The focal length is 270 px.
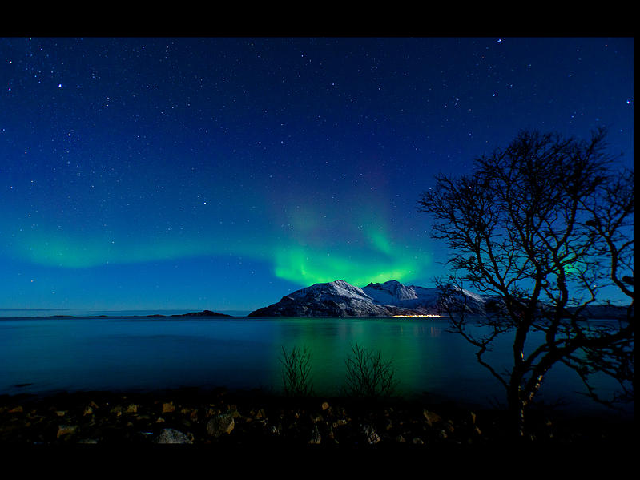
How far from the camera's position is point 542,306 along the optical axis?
13.7ft

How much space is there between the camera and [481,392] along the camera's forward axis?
47.4 feet

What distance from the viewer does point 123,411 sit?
7.63 metres

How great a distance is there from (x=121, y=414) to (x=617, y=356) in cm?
1040

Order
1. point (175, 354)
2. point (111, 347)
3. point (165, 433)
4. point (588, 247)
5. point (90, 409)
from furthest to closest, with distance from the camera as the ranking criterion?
point (111, 347)
point (175, 354)
point (90, 409)
point (165, 433)
point (588, 247)

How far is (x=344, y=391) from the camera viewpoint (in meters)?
13.6

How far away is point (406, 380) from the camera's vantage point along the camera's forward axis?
54.3 ft

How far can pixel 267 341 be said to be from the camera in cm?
3954

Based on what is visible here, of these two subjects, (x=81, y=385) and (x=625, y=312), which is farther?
(x=81, y=385)

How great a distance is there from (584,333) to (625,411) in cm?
1248

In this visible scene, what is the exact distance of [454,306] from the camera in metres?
4.98

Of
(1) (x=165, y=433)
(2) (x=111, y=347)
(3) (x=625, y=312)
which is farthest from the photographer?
(2) (x=111, y=347)

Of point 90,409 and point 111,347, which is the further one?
point 111,347

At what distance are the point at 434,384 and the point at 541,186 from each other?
1502 centimetres

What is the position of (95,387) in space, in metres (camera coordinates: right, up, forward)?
(-12.74, -8.34, 15.04)

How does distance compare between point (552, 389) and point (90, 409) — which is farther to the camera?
point (552, 389)

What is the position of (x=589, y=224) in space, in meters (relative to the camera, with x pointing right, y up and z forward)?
(3.48, 0.20, 3.56)

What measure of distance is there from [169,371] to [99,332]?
185ft

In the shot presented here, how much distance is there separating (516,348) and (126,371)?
78.5 ft

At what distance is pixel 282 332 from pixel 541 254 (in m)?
59.2

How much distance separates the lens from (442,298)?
16.8 ft

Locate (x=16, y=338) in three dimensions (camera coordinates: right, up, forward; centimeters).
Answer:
(-5255, -1699, 4557)

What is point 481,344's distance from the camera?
15.2 ft
